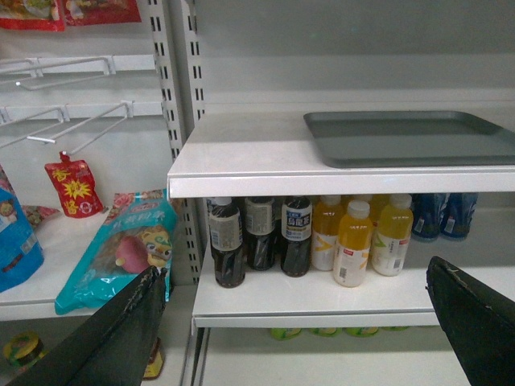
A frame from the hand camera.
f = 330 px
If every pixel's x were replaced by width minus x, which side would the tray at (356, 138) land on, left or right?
Left
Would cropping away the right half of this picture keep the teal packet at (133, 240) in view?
Yes
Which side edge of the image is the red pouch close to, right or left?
Left
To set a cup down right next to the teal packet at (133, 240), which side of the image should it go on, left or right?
Left
